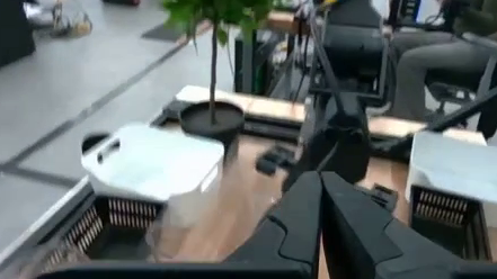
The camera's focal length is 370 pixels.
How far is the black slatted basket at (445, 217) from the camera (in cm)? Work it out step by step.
Real size ≈ 12.3 cm
Edge pixels: (411, 214), (486, 234)
Apparent size = √((486 − 411)² + (234 − 214)²) = 78 px
Distance = focal length × real size ÷ apparent size = 370 × 12.3 ÷ 78 = 58.3 cm
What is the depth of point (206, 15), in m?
0.514
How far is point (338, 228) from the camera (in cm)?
7.9
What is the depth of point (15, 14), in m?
3.055
